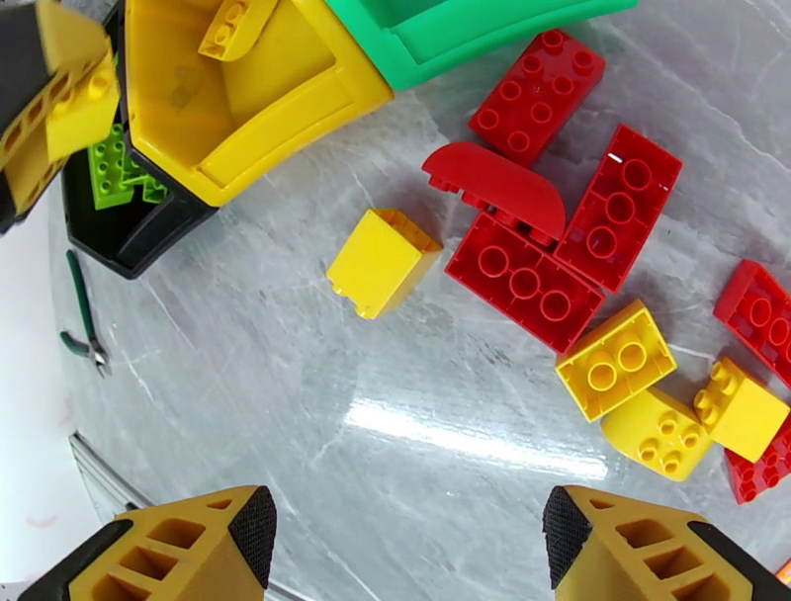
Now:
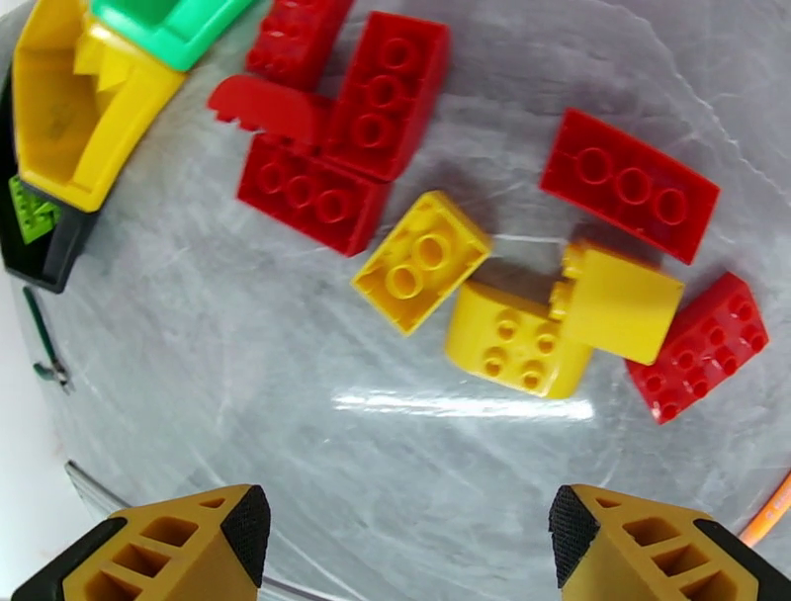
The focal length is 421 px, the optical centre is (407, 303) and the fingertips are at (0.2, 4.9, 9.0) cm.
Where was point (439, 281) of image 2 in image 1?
[632, 381]
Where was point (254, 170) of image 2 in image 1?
[474, 248]
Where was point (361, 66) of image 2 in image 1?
[604, 177]
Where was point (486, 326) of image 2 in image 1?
[652, 421]
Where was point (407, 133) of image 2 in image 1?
[635, 255]
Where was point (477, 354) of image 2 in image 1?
[636, 442]
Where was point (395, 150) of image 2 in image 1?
[624, 268]
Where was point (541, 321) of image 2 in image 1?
[691, 422]
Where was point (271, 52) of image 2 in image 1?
[508, 121]
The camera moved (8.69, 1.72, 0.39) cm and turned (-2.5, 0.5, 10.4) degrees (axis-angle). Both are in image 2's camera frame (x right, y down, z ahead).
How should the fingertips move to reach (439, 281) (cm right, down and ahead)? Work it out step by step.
Match in image 1: (632, 381)
Lens distortion: too large to triangulate
Estimated depth ≈ 15.7 cm
Right of the camera = (x - centre x) × depth / focal length = (439 - 407) × 15.7 / 421 = 1.2 cm
Down from the camera = (y - centre y) × depth / focal length = (281 - 303) × 15.7 / 421 = -0.8 cm
Offset = (right, down, depth) - fingertips = (1.2, -0.8, 15.7) - (0.2, 4.9, 9.0) = (1.0, -5.7, 6.7) cm
If I closed now, would that point be between the fingertips? no
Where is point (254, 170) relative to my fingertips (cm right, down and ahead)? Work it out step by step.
Match in image 1: (474, 248)
Lens distortion: too large to triangulate
Estimated depth ≈ 16.8 cm
Right of the camera ≈ -6.7 cm
Down from the camera ≈ -5.8 cm
Offset = (right, down, depth) - fingertips = (-6.7, -5.8, 16.8) - (0.2, 4.9, 9.0) = (-6.9, -10.7, 7.8) cm
If I closed now, would that point be between the fingertips? no
